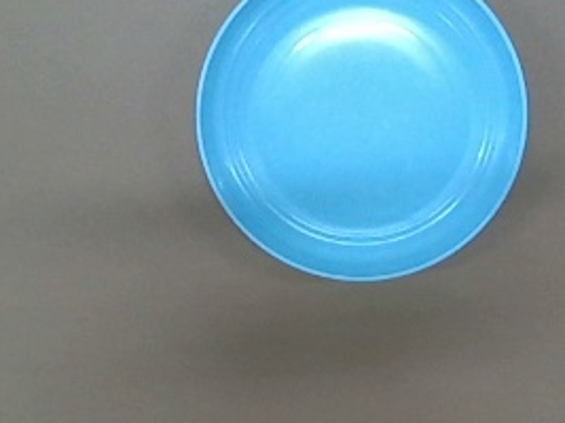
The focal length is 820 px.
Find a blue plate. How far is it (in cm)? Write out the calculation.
Location: (365, 92)
Opposite edges: (197, 116), (525, 116)
Size in pixels = 525 - 197 = 328 px
True size: about 19.5 cm
Depth = focal length * true size / size in pixels = 820 * 19.5 / 328 = 48.8 cm
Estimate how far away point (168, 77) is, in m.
0.50
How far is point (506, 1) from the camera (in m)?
0.49
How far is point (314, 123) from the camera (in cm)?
50.7
